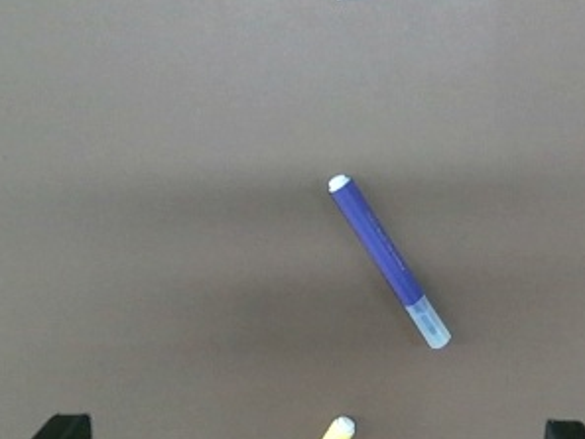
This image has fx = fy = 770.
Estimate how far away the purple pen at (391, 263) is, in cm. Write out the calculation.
Actual size ~ 13.6 cm
Endpoints: (335, 176), (444, 345)
Size in the image = sqrt((444 - 335)**2 + (345 - 176)**2) = 201 px
Depth = focal length * actual size / size in the image = 770 * 13.6 / 201 = 52.1 cm
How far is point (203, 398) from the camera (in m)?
0.52
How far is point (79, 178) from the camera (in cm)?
49.5
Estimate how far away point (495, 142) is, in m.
0.50
